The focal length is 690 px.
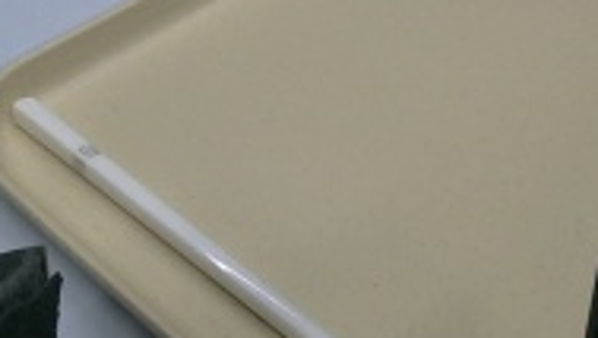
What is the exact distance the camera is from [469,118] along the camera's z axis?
22.3 centimetres

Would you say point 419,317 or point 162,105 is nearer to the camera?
point 419,317

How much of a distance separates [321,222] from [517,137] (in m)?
0.073

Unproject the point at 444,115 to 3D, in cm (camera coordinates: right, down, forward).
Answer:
(4.5, -1.6, 22.2)

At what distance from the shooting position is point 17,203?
174mm

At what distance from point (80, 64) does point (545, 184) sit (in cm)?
14.8

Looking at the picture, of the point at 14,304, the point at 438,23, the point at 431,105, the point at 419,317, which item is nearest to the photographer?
the point at 14,304

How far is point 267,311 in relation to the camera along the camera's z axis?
164 mm

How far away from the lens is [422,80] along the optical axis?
0.764ft

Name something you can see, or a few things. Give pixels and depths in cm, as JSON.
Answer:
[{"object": "thin white chopstick", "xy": [302, 330], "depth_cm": 16.1}]

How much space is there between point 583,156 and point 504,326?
0.072 meters

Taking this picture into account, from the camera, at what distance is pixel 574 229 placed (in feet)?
0.638

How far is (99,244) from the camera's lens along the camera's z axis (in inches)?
6.93

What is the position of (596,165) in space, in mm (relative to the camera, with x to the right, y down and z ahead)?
(89, 0, 213)

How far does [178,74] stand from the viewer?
0.738 ft

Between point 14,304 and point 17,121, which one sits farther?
point 17,121

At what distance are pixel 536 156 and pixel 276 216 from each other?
8.3 cm

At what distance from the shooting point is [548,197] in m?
0.202
